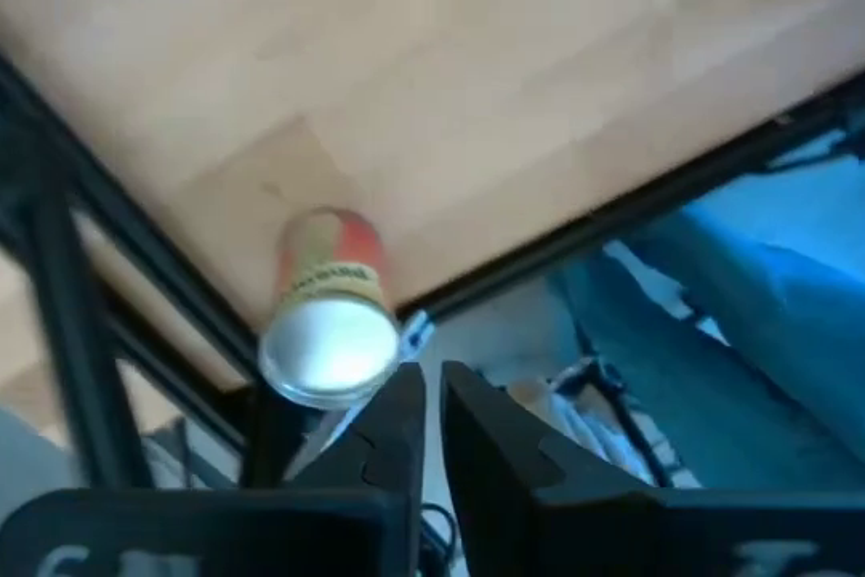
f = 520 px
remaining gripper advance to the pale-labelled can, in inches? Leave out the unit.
5.1
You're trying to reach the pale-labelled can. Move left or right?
left
